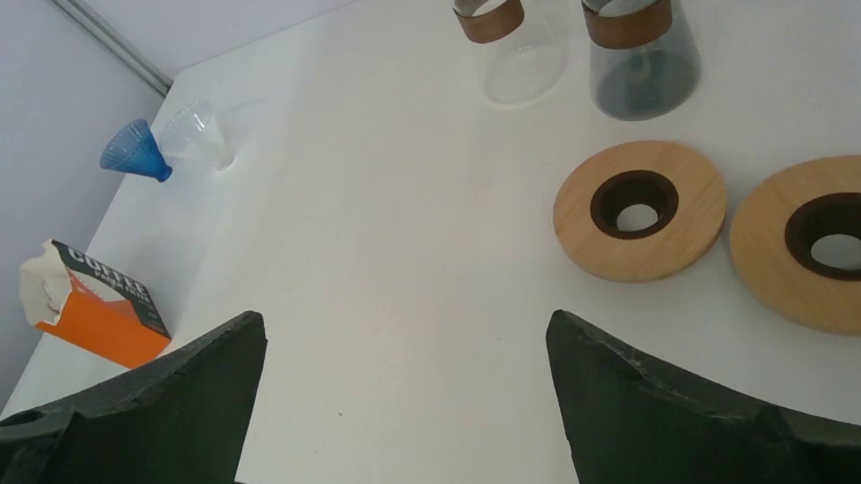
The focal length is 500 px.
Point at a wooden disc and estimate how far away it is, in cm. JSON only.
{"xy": [652, 174], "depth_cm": 37.4}
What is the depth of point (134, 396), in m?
0.08
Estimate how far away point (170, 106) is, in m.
0.93
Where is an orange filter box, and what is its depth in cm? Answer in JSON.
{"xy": [89, 304], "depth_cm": 51.4}
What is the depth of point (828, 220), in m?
0.31
